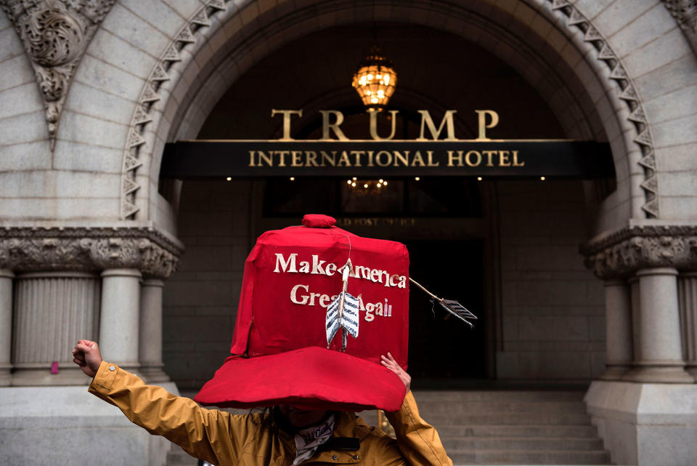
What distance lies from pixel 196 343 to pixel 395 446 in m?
13.8

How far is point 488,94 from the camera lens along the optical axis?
1773 cm

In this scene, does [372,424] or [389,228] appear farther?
[389,228]

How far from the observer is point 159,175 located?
12023 mm

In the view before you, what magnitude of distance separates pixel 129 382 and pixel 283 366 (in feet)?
2.29

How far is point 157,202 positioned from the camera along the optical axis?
11742mm

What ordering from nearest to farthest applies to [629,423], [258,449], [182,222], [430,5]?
1. [258,449]
2. [629,423]
3. [430,5]
4. [182,222]

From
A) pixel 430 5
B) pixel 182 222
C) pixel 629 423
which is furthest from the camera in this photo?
pixel 182 222

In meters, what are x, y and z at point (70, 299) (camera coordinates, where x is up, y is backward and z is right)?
(-0.91, -11.02, -3.77)

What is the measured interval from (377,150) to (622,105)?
350cm

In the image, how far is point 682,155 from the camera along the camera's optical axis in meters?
11.2

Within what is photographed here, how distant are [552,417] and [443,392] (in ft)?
5.88

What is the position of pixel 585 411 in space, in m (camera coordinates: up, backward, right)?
(-2.78, -12.65, 3.69)

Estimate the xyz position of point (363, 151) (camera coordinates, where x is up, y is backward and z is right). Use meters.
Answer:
(1.20, -11.95, 0.22)

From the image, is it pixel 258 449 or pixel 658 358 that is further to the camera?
pixel 658 358

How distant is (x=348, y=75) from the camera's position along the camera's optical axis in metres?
17.8

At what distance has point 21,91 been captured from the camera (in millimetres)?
11273

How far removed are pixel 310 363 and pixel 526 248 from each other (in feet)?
48.4

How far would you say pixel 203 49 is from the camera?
11734 millimetres

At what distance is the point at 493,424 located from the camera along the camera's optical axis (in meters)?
12.5

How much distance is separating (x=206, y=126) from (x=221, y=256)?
2.84 m

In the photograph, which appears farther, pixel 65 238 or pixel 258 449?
pixel 65 238

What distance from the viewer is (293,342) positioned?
3.73 meters
